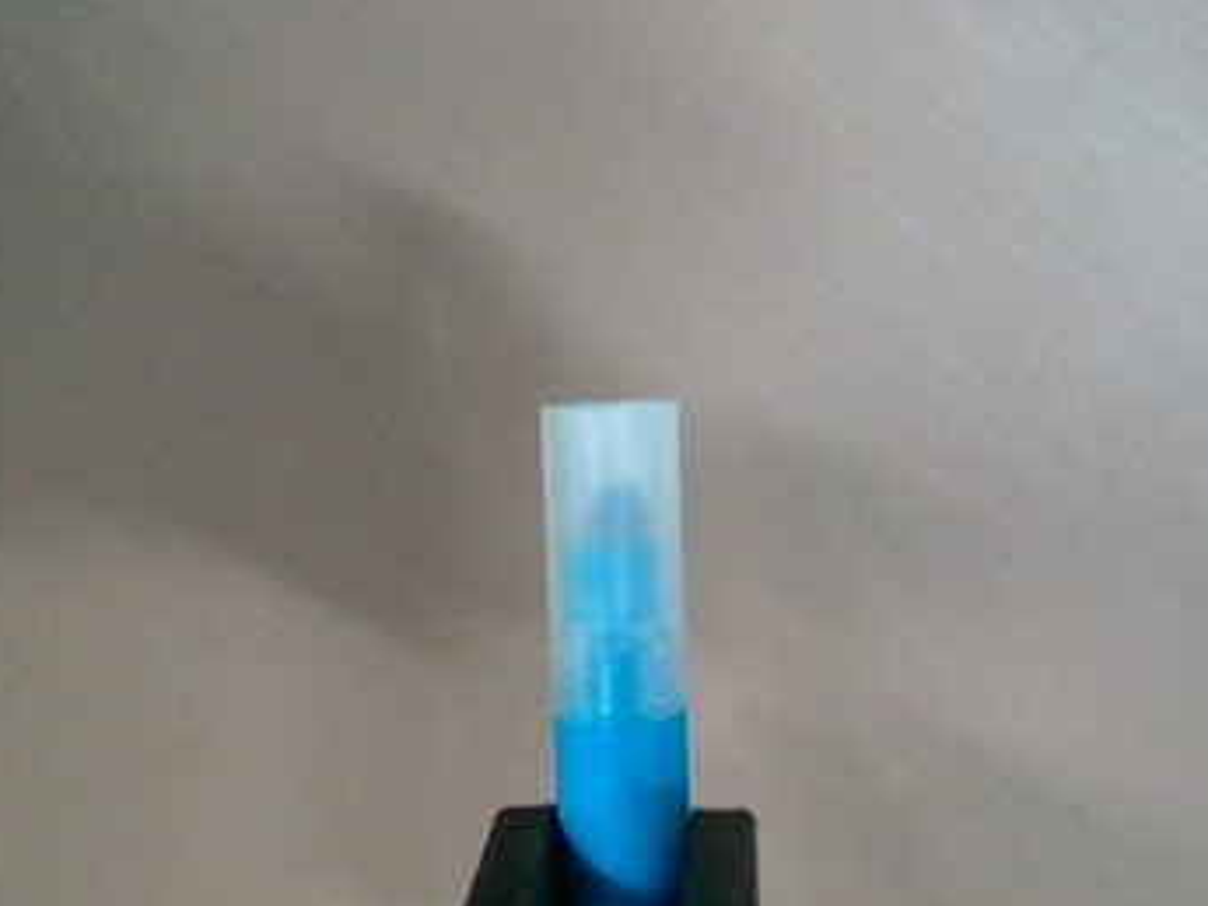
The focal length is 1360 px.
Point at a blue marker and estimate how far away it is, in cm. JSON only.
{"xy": [607, 453], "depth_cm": 14.4}
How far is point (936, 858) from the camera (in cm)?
23.8
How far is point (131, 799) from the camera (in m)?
0.234
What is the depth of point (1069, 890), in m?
0.239
